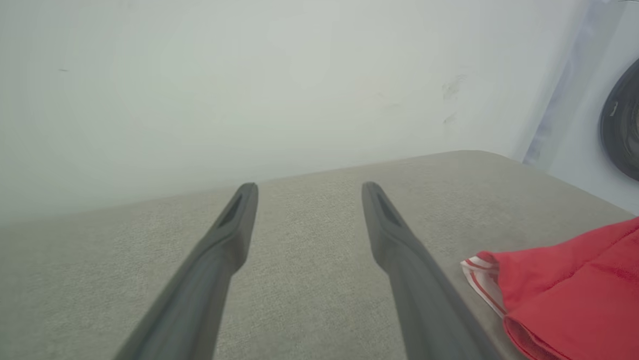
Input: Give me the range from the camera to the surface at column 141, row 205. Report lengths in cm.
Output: about 36.2 centimetres
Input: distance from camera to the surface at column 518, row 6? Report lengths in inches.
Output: about 25.9 inches
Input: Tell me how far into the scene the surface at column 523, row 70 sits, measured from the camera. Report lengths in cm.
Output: about 77.2 centimetres
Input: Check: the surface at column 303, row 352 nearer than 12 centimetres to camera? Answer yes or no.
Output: no
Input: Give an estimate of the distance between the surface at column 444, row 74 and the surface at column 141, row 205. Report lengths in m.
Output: about 0.717 metres
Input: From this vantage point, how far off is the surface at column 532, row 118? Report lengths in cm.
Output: about 89.1 centimetres
